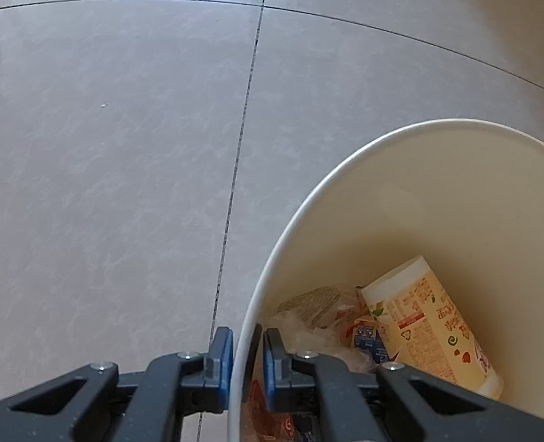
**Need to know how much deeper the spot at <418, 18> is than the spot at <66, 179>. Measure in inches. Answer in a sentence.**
With the spot at <66, 179> set to zero depth, the spot at <418, 18> sits at 6.3 inches.

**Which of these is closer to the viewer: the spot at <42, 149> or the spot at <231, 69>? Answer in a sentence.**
The nearer to the camera, of the spot at <42, 149> and the spot at <231, 69>, is the spot at <42, 149>.

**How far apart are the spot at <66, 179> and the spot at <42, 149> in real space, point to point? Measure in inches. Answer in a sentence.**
Going straight from the spot at <66, 179> to the spot at <42, 149> covers 2.2 inches.

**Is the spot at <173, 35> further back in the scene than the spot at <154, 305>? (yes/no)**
Yes

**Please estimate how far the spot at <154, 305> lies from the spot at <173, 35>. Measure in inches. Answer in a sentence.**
The estimated distance from the spot at <173, 35> to the spot at <154, 305> is 14.0 inches.

